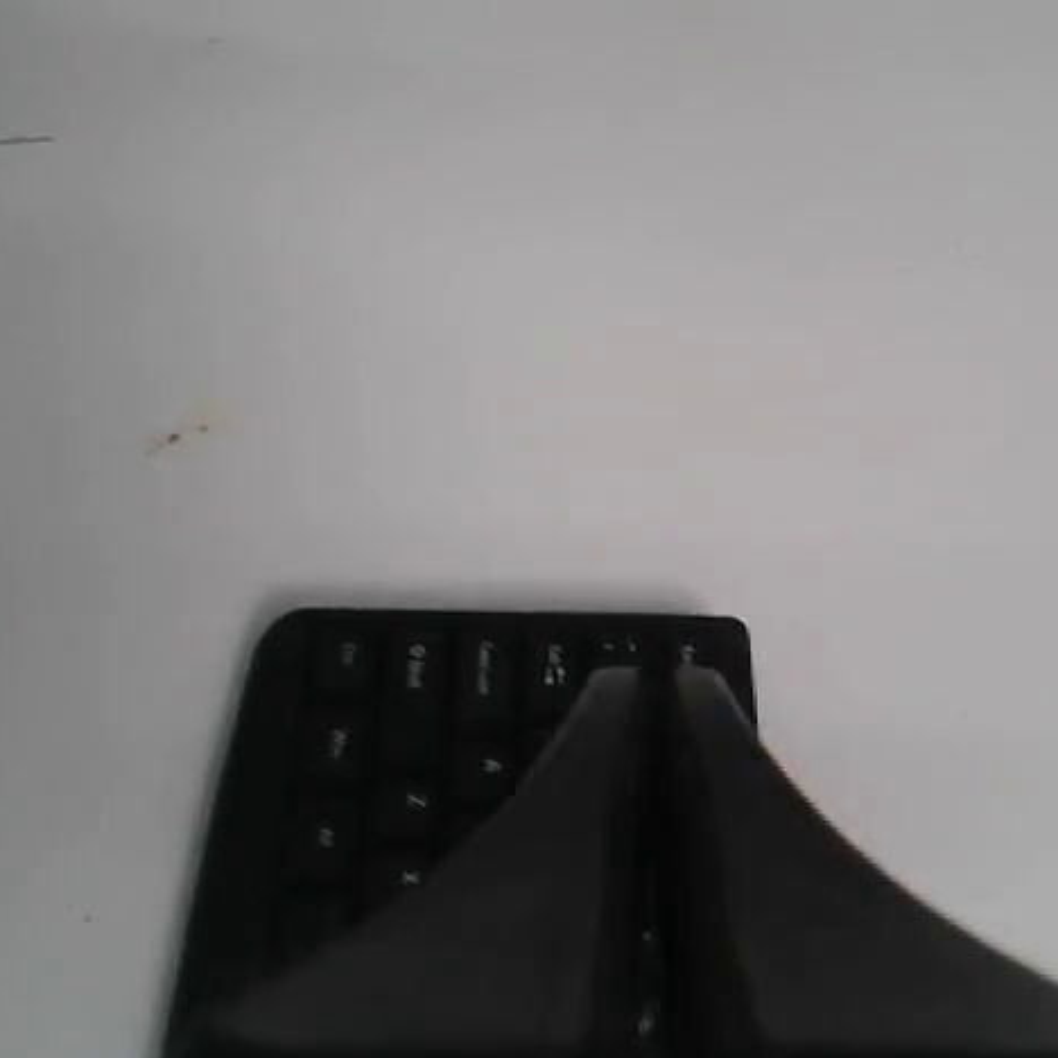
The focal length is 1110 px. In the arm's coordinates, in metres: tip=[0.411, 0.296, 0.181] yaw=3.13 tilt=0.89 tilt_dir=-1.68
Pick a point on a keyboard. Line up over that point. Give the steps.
Keyboard: pixel (394, 724)
Going straight down, the gripper lands at: (536, 1010)
Offset right in the image ≈ -0.043 m
Offset up in the image ≈ 0.068 m
Image right, in the arm's axes = (cos(yaw), sin(yaw)) = (cos(3.13), sin(3.13)) = (-1.000, 0.012)
Image up, in the arm's axes = (-sin(yaw), cos(yaw)) = (-0.012, -1.000)
Move = offset right · image right + offset up · image up = -0.043 · (-1.000, 0.012) + 0.068 · (-0.012, -1.000) = (0.042, -0.069) m
Target = tip + move = (0.411, 0.296) + (0.042, -0.069) = (0.453, 0.227) m
Length of the move = √(0.042² + (-0.069)²) = 0.081 m
Lined up already (within 0.02 m)? 0.081 ≥ 0.02, so no
